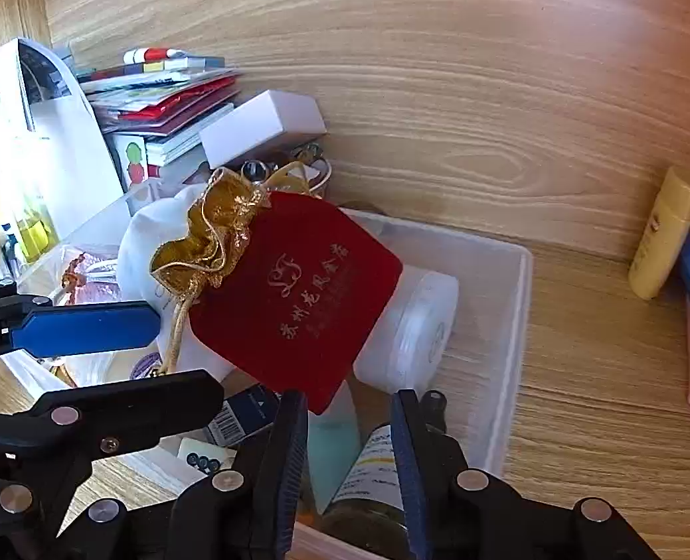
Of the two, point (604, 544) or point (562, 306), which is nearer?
point (604, 544)

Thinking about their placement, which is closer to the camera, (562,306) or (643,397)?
(643,397)

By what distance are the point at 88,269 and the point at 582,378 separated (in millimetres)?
276

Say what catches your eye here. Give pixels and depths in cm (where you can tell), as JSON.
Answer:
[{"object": "mint-green bottle", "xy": [335, 446], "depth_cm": 17.5}, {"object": "red velvet pouch", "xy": [295, 293], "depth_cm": 15.5}, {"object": "brown glass bottle", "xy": [372, 492]}]

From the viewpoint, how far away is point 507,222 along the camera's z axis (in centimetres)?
32.2

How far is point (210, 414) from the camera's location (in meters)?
0.110

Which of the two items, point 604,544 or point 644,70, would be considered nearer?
point 604,544

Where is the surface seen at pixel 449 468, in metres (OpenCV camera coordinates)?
(0.023, 0.041, 0.082)

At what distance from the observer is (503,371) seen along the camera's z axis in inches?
5.36

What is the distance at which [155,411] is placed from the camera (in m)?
0.095

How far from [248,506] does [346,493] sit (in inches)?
2.37

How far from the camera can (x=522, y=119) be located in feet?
0.884

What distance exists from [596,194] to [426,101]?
0.153 metres

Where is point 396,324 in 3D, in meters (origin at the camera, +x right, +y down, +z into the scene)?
(0.021, 0.018, 0.168)

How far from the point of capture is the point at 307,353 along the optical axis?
0.501ft

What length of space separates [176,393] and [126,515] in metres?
0.041

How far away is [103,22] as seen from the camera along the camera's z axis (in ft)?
1.037

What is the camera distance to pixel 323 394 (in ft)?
0.504
